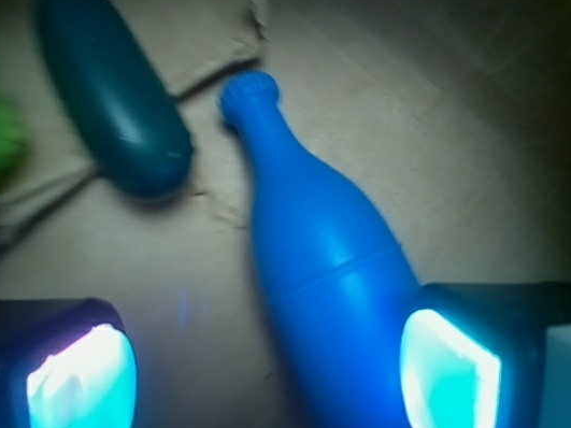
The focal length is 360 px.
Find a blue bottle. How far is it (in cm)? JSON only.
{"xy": [339, 283], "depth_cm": 7.2}
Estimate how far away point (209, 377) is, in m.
0.093
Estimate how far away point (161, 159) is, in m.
0.082
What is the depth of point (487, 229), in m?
0.097
